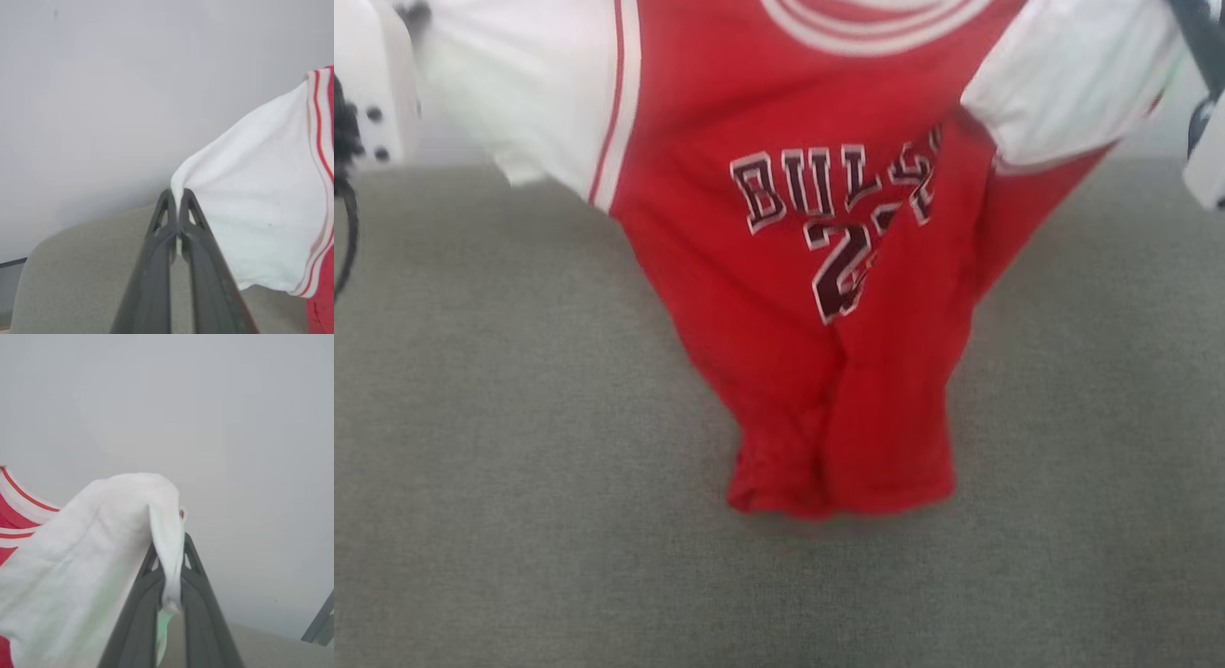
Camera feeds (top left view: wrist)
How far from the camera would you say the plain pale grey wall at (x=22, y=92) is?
It's 387 millimeters away.
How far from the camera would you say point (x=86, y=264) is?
It's 405 millimeters away.
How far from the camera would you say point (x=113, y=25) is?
It's 328 millimeters away.
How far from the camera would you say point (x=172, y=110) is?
It's 455 millimeters away.
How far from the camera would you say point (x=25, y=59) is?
It's 348 millimeters away.
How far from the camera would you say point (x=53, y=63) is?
It's 359 millimeters away.
